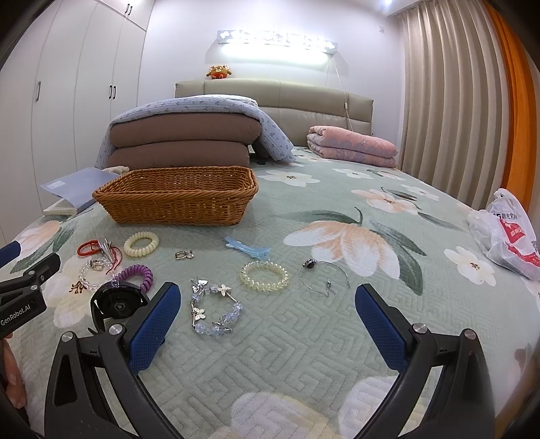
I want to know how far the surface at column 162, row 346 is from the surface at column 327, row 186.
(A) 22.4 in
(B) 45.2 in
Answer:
(A) 22.4 in
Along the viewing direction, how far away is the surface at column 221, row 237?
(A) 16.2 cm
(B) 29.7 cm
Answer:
(B) 29.7 cm
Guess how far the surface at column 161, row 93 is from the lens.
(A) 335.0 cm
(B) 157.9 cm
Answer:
(B) 157.9 cm
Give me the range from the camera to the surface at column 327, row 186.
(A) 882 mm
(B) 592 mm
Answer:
(B) 592 mm
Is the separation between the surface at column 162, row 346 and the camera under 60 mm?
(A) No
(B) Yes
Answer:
(A) No
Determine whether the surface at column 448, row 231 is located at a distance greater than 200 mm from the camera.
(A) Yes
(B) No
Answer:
(A) Yes
